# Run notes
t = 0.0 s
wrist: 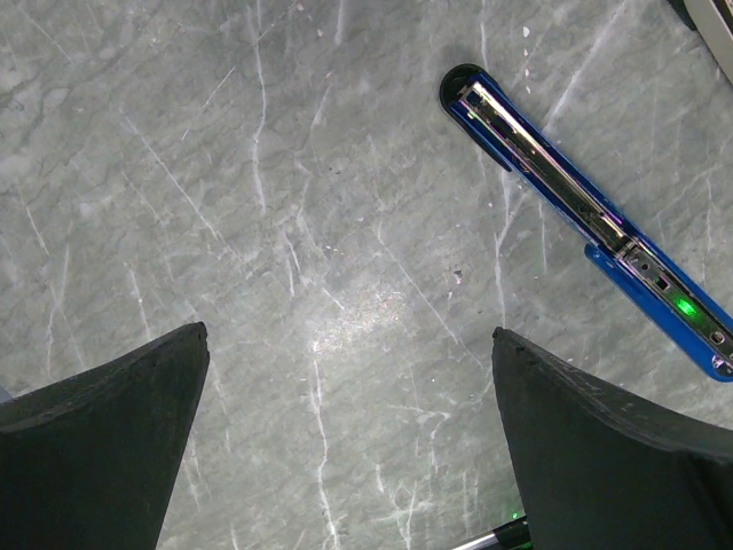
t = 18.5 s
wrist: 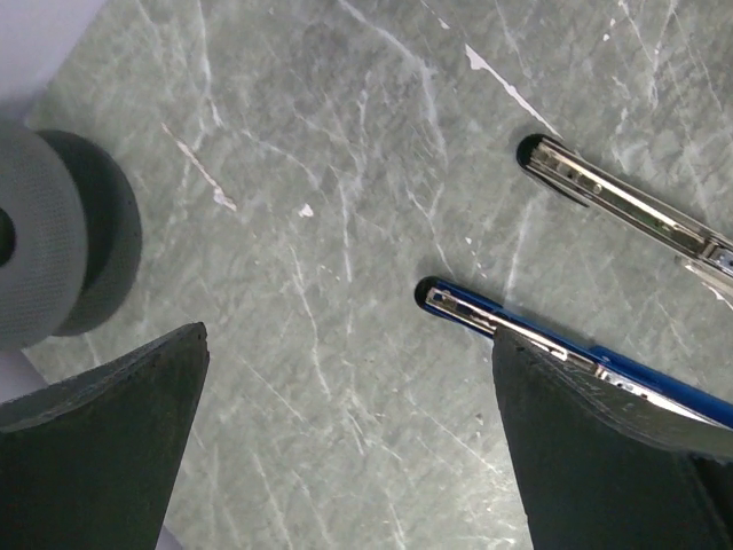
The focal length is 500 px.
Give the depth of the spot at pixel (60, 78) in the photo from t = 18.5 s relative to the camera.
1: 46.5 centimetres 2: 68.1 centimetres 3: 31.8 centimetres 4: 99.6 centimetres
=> 1
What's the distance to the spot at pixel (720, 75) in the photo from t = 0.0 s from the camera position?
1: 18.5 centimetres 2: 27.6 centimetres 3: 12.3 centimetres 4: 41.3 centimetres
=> 2
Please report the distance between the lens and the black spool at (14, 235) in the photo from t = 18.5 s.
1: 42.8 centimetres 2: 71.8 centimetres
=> 1
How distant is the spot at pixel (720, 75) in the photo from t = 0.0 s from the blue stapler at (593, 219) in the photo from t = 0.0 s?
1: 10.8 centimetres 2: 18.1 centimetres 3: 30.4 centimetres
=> 1
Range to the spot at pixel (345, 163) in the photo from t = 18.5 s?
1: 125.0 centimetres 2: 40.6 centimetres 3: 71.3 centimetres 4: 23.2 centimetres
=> 2
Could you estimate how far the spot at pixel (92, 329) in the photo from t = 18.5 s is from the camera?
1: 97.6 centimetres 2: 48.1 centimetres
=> 2
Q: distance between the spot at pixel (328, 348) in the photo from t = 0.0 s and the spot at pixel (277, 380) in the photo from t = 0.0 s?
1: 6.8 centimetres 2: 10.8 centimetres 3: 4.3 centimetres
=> 3
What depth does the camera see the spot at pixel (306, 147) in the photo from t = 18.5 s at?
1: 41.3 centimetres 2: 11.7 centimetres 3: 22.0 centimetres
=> 1
